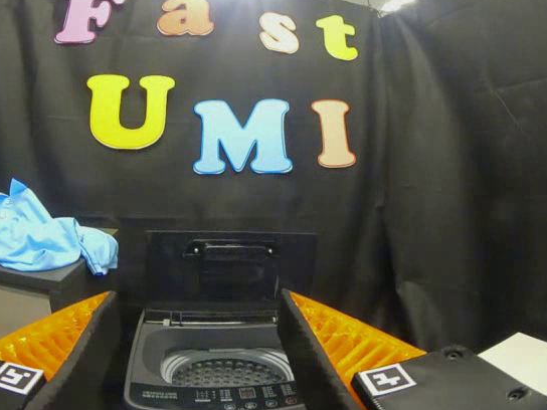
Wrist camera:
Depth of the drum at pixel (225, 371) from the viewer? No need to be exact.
60 cm
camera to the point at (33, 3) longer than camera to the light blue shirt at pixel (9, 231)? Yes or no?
yes
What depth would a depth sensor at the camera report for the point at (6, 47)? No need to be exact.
77 cm
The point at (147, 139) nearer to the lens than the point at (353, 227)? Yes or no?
yes
